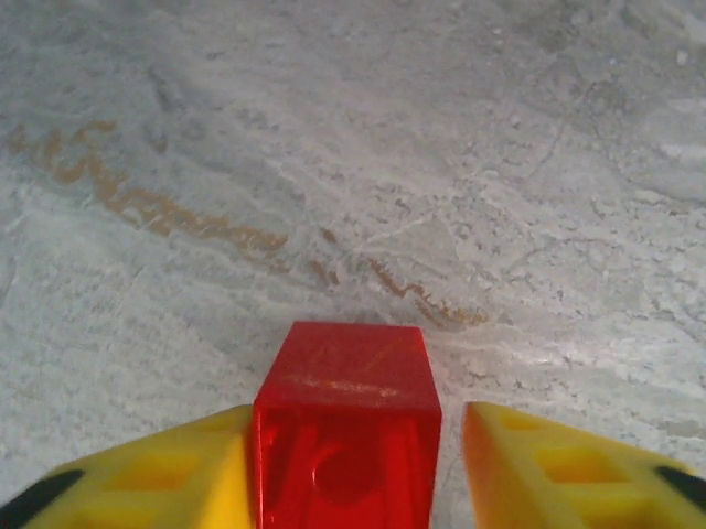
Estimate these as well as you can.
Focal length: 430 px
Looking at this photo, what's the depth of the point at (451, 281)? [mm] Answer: 109 mm
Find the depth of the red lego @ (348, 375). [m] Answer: 0.083 m
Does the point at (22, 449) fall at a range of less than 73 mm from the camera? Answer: no
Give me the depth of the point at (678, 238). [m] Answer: 0.104 m
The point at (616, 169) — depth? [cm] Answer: 10.1 cm
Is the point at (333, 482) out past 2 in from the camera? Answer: yes
